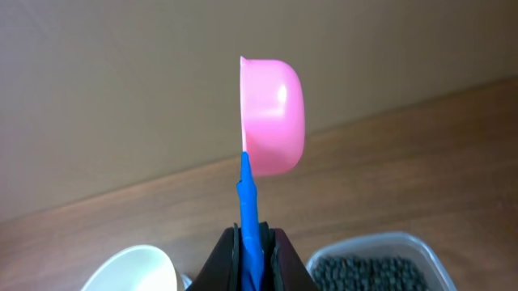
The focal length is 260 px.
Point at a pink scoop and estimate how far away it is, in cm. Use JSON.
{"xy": [272, 101], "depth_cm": 12.4}
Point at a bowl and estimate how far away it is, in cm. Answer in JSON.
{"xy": [389, 243], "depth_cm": 34.1}
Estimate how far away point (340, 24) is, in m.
0.45
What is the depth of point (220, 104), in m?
0.54
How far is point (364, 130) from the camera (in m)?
0.57
